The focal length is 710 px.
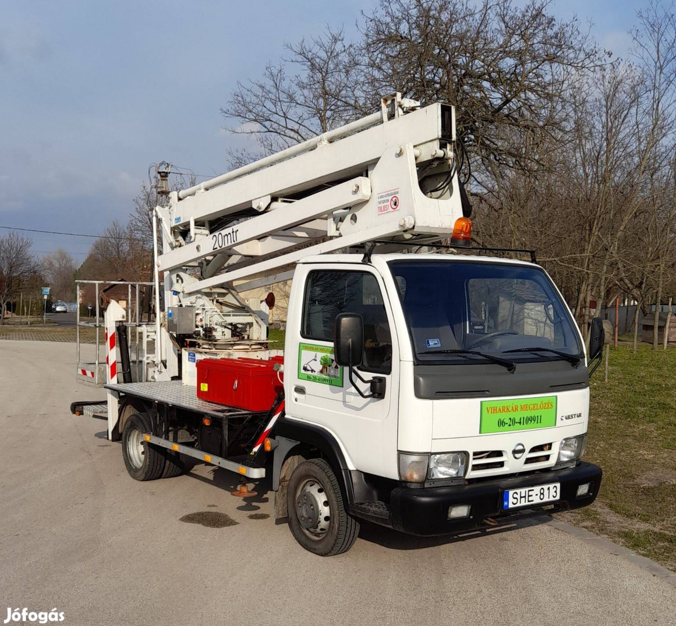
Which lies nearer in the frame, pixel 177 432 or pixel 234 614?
pixel 234 614

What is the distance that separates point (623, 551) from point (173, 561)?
3425 mm

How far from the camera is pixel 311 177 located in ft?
21.7

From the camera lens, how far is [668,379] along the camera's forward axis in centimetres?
1449

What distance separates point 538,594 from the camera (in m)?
4.65

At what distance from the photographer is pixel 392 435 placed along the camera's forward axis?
4.60 metres

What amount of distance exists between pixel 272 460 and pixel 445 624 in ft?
7.16

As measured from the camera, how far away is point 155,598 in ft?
14.9

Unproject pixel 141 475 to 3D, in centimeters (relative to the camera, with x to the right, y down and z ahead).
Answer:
(-208, 171, 753)

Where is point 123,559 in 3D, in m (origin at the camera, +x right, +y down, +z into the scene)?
(-1.57, 1.81, 5.23)

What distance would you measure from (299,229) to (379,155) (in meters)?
1.37

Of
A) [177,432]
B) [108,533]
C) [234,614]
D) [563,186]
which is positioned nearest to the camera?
[234,614]

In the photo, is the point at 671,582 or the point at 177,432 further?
the point at 177,432

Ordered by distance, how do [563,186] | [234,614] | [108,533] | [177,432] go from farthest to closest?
[563,186] > [177,432] > [108,533] > [234,614]

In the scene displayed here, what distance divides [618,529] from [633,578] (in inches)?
45.9

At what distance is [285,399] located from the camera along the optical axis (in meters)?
5.72

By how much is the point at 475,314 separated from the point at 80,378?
20.2ft

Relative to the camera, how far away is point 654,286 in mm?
21707

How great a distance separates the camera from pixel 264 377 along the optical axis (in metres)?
6.21

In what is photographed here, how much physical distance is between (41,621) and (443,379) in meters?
2.81

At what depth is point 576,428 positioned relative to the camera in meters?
5.15

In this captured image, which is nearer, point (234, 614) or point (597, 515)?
point (234, 614)

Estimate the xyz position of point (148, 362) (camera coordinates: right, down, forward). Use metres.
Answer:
(-2.35, 0.61, 8.84)
